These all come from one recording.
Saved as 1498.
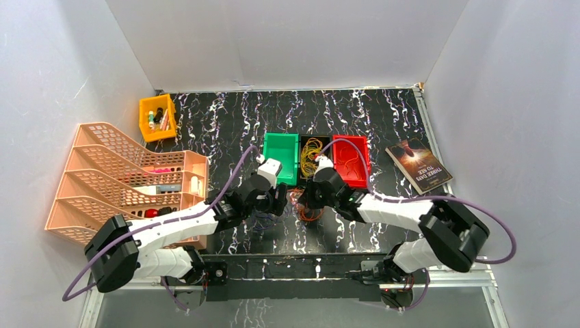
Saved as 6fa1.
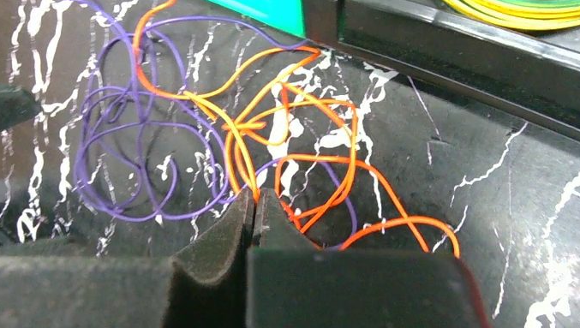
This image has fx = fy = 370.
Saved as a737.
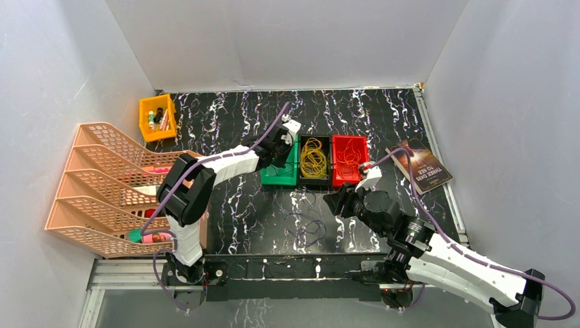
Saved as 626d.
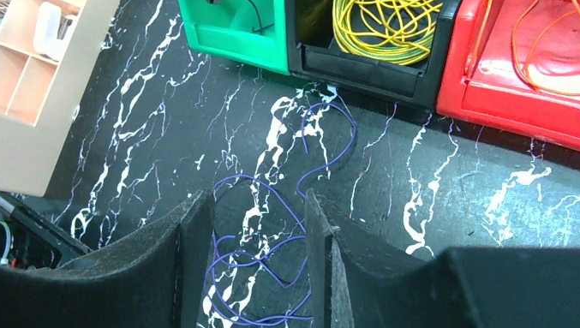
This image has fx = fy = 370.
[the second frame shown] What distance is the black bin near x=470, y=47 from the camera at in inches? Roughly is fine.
4 inches
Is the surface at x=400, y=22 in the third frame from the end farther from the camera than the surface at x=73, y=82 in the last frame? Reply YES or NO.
NO
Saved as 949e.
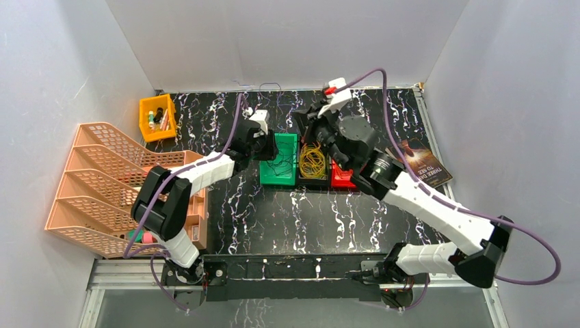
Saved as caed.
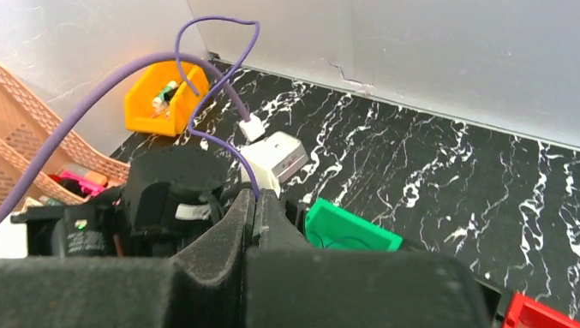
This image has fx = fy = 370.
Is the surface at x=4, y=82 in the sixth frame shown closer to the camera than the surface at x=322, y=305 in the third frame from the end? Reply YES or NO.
NO
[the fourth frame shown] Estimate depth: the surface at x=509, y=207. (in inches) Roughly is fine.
10 inches
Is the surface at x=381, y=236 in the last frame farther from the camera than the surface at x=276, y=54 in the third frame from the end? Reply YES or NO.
YES
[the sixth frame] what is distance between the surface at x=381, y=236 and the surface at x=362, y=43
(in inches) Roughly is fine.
15 inches
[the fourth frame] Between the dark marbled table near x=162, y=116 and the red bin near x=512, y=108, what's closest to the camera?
the red bin
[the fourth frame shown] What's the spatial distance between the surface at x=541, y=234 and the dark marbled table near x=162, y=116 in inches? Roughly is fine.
14 inches
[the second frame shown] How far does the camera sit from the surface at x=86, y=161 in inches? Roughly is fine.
10 inches
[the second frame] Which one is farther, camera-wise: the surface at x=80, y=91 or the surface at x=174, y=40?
the surface at x=80, y=91
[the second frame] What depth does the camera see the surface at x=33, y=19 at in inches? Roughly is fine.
10 inches
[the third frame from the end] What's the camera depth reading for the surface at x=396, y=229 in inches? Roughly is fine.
11 inches
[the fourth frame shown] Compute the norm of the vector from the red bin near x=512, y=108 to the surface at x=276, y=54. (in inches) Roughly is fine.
7 inches
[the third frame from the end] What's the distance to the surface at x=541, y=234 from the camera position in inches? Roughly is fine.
9 inches
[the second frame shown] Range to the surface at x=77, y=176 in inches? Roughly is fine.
10 inches
